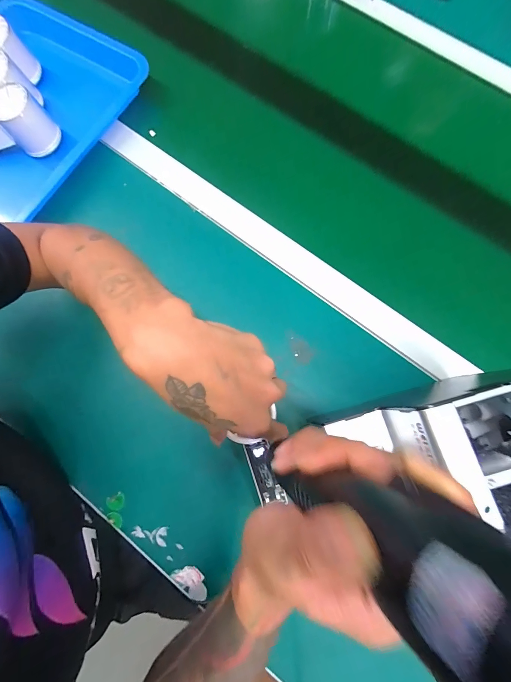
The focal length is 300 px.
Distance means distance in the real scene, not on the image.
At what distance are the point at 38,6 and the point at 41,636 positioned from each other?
76.7 cm

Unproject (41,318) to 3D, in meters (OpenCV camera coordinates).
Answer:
(-0.273, -0.028, 0.367)

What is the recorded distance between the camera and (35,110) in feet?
1.224

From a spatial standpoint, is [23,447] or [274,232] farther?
[274,232]

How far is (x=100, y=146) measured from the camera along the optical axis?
415 millimetres

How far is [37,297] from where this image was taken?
0.368 m

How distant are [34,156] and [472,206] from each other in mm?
624

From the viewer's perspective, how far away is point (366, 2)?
51.6 centimetres

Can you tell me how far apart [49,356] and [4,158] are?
287mm

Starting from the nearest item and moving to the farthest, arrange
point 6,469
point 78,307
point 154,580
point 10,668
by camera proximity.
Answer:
point 10,668 < point 6,469 < point 78,307 < point 154,580

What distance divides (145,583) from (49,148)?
623 millimetres

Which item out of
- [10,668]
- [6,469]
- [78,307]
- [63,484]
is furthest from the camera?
[78,307]

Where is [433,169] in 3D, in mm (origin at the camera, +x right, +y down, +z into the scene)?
(267, -260, 472)

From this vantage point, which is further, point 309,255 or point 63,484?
point 309,255

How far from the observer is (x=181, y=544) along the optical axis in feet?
1.030

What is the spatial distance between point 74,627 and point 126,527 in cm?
8.1

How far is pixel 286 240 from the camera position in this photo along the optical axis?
1.286ft

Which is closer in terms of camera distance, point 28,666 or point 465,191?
point 28,666

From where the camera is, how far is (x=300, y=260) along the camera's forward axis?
390 millimetres

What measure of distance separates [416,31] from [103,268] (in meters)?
0.643

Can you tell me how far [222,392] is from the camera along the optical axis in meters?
0.199

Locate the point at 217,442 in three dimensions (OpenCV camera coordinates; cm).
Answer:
(-3.7, 9.4, 27.8)

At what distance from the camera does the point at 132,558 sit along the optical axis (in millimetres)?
447
